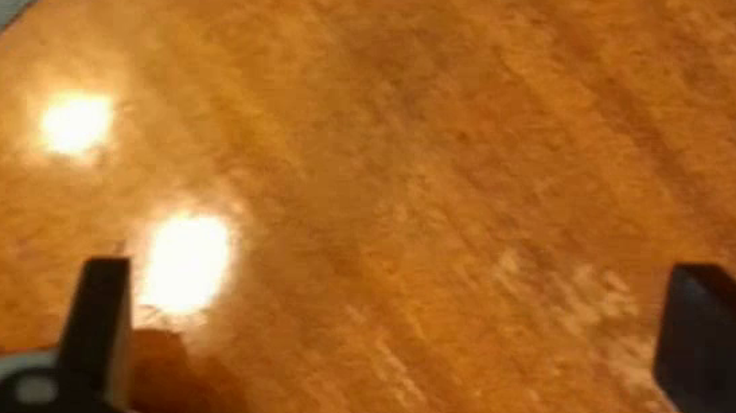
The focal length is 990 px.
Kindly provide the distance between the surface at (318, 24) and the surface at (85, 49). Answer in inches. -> 3.9in
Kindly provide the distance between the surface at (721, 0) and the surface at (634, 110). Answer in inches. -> 2.0in
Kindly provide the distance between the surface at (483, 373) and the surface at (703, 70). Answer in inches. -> 6.3in
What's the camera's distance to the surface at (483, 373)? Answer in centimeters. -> 46.7cm
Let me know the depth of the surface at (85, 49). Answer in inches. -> 16.0in
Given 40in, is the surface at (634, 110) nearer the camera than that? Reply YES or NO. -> YES
